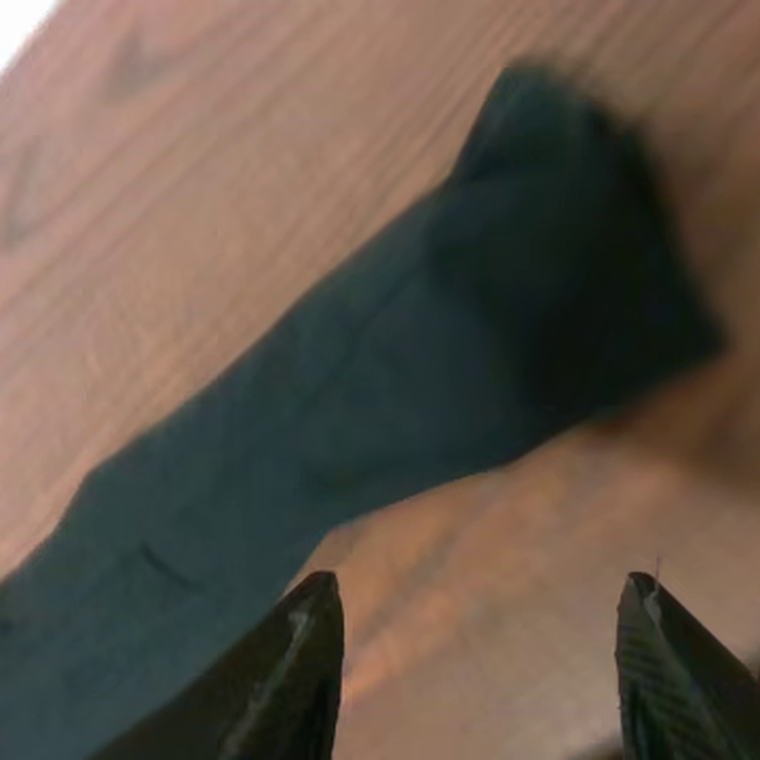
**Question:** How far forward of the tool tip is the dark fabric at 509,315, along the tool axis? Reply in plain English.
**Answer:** The forward offset of the dark fabric at 509,315 from the gripper's fingertips along the gripper's pointing direction is 0.107 meters.

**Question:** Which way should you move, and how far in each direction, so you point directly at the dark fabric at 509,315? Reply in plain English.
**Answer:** The planar move that aligns the end effector with the dark fabric at 509,315 is 0.007 meters to the right and 0.008 meters up.

